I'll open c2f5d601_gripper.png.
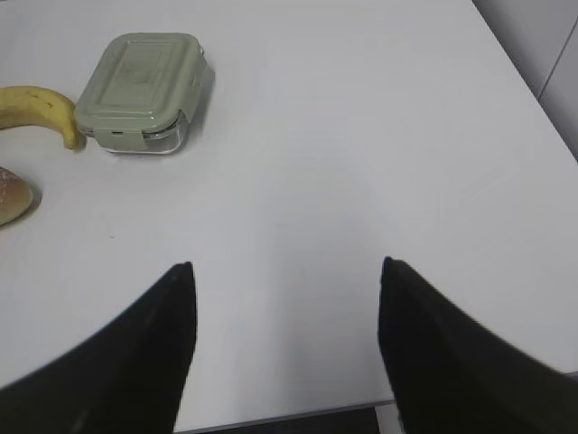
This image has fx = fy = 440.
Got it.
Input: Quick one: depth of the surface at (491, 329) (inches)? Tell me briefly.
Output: I'd estimate 12.7 inches.
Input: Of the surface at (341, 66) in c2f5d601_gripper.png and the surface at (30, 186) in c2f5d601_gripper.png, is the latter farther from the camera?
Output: No
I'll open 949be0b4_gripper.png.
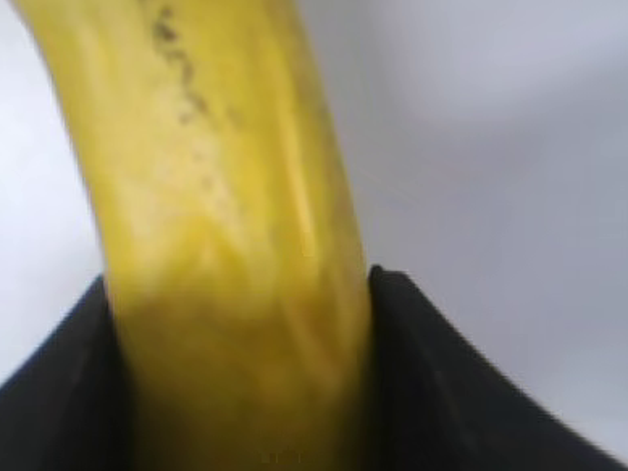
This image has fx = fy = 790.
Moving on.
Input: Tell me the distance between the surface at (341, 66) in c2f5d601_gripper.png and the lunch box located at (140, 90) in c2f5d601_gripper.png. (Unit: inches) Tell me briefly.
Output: I'd say 8.7 inches.
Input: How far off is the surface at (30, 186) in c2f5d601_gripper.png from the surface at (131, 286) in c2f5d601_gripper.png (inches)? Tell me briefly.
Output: Approximately 6.3 inches.
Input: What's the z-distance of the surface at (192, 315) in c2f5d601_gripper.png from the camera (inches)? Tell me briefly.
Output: 4.5 inches or so.
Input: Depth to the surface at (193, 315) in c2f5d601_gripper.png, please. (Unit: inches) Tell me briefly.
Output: It's about 4.6 inches away.
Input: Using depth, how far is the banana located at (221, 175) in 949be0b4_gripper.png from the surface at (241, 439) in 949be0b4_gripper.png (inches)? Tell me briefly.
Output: Looks like 1.2 inches.
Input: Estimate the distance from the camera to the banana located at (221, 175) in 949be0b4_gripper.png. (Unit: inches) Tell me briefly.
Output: The banana located at (221, 175) in 949be0b4_gripper.png sits about 3.5 inches away.
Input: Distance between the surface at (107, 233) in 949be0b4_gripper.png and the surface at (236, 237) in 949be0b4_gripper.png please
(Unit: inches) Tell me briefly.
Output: Roughly 0.7 inches in a straight line.
